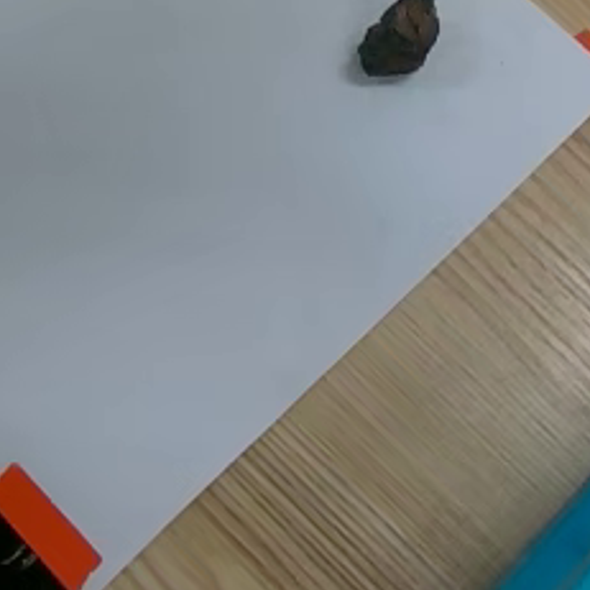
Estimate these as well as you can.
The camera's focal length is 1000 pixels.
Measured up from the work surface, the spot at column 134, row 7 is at 0.0 centimeters.
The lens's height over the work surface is 28.4 centimeters.
